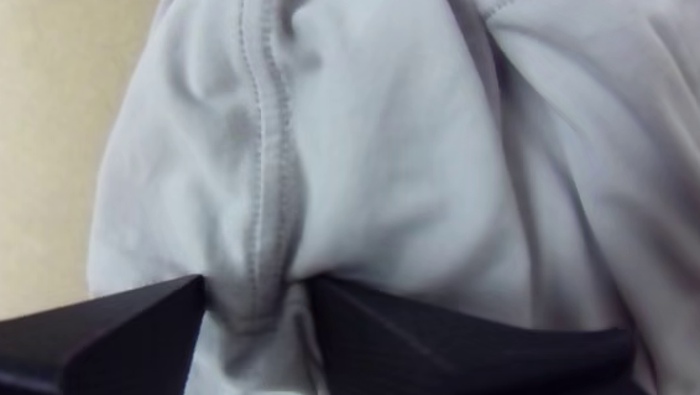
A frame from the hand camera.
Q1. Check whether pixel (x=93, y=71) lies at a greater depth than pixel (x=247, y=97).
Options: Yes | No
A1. Yes

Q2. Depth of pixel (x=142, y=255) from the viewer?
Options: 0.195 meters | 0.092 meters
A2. 0.092 meters

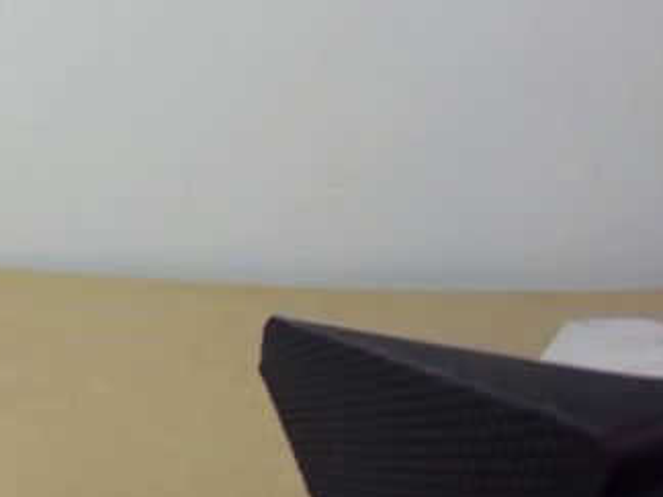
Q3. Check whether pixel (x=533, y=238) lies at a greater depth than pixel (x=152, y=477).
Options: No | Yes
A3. Yes

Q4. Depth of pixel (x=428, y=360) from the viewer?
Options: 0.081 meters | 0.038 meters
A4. 0.081 meters

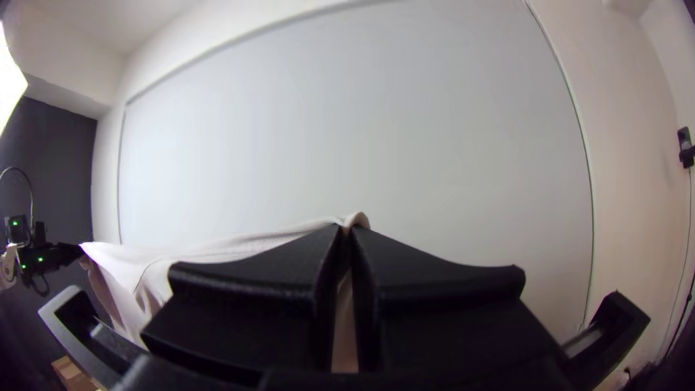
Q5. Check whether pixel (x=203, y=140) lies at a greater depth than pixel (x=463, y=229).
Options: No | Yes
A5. Yes

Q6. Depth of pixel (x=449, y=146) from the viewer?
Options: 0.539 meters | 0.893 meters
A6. 0.539 meters

